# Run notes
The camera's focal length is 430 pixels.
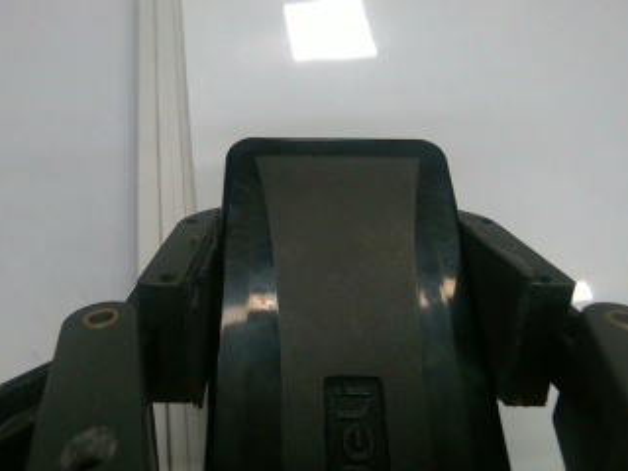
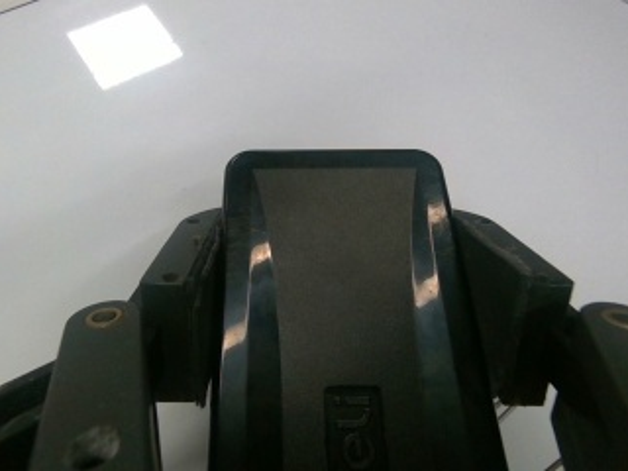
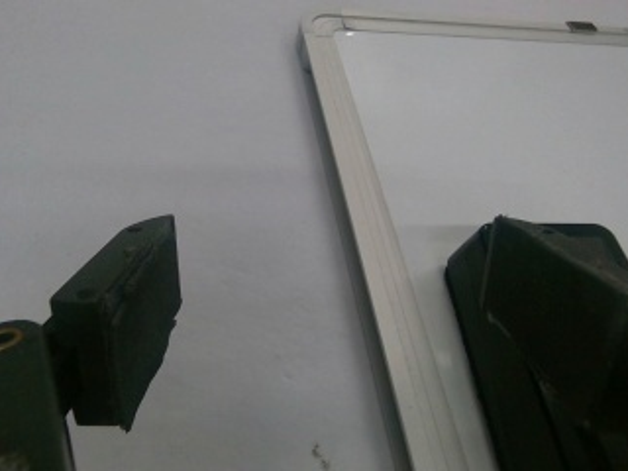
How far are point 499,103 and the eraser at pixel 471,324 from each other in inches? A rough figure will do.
Around 5 in.
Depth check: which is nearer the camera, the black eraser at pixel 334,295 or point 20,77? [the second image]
Closer: the black eraser at pixel 334,295
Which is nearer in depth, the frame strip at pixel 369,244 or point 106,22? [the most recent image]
The frame strip at pixel 369,244 is closest.
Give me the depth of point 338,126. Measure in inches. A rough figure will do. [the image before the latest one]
Estimated at 6 in.
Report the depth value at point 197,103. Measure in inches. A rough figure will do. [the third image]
8 in.
